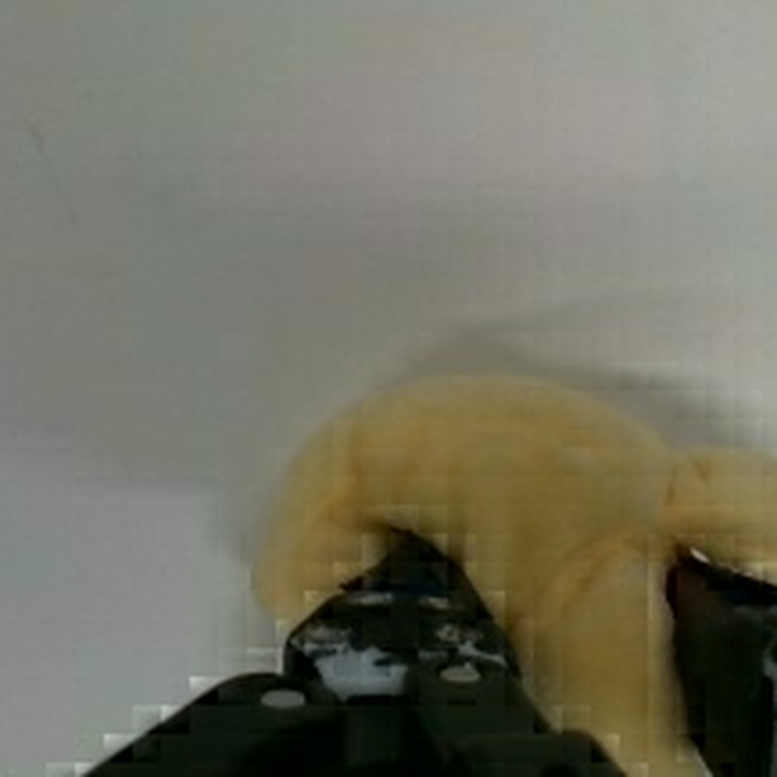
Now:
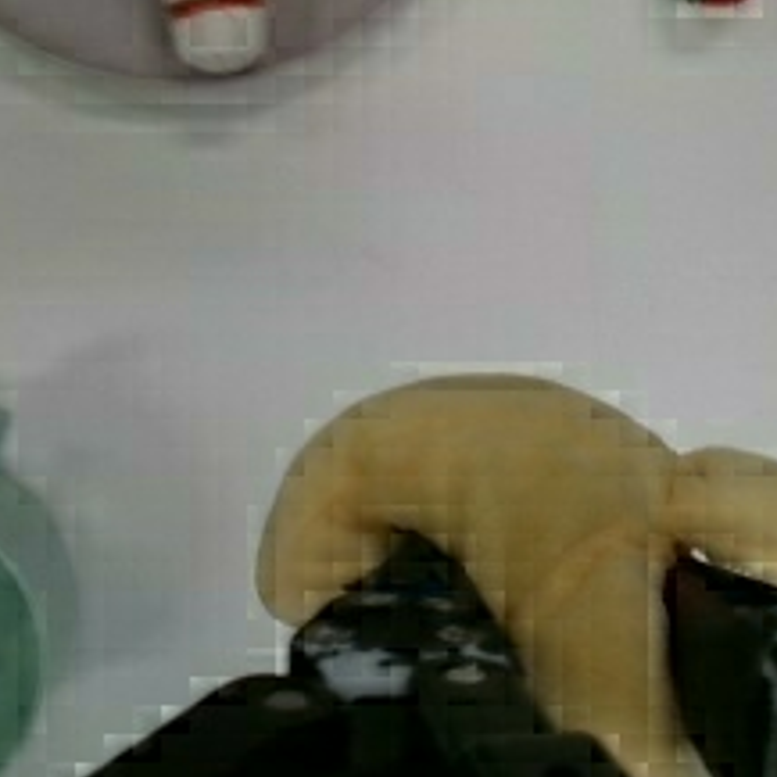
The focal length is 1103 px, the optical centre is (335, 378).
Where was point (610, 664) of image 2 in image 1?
moved
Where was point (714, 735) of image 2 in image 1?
on the gripper
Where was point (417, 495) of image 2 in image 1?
moved
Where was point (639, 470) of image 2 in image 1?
moved
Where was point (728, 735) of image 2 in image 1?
on the gripper
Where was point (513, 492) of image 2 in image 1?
moved
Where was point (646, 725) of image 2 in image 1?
moved
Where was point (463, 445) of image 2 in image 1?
moved
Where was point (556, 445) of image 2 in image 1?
moved
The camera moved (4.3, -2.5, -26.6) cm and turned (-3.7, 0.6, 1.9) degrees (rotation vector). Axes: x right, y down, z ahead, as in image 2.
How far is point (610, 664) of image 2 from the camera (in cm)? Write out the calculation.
Match in image 1: it moved, so can't triangulate
Estimated depth ≈ 14.4 cm
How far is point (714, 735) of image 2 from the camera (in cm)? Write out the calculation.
Match in image 1: it moves with the camera, so can't triangulate
Estimated depth ≈ 13.6 cm
